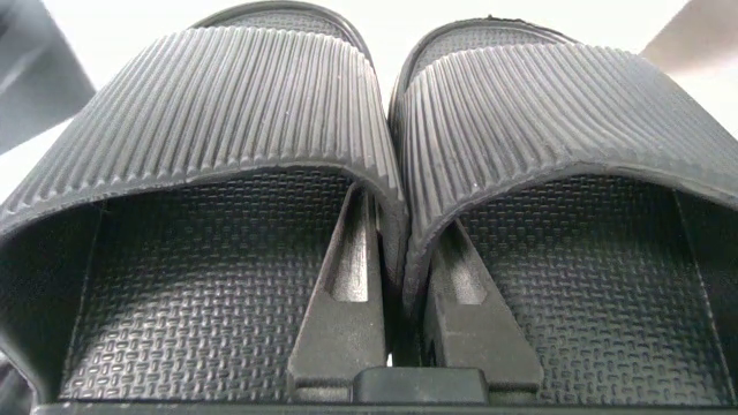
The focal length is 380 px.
Query: Could you estimate how far the surface at <616, 209> is from the camera? Answer in a sentence.
Result: The estimated depth of the surface at <616, 209> from the camera is 116 millimeters.
